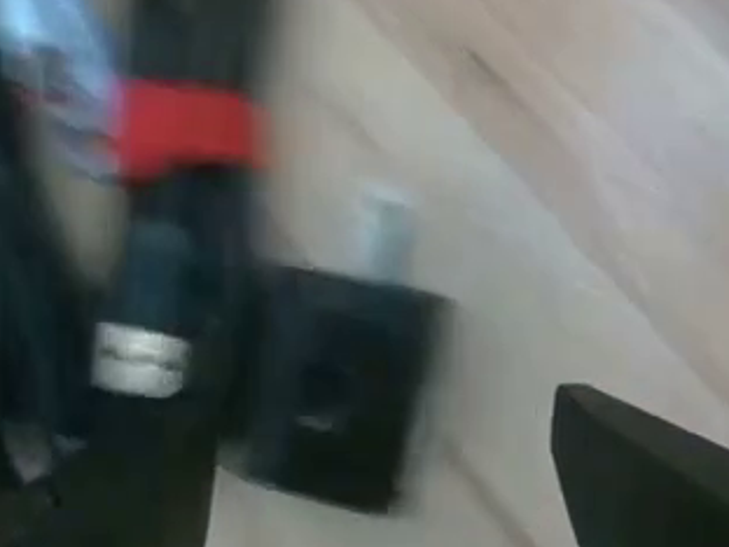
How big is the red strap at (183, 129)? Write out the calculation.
Physical size ~ 2.6 cm
Endpoints: (120, 129), (253, 129)
Apparent size = 253 - 120 = 133 px
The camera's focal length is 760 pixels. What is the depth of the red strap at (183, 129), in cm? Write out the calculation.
Depth = focal length * physical size / apparent size = 760 * 2.6 / 133 = 14.9 cm
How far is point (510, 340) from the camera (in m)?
0.153
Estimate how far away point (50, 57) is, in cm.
16.2
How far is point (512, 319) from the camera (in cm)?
15.3
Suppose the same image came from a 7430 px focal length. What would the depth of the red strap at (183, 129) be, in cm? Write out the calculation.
Depth = focal length * physical size / apparent size = 7430 * 2.6 / 133 = 145.2 cm
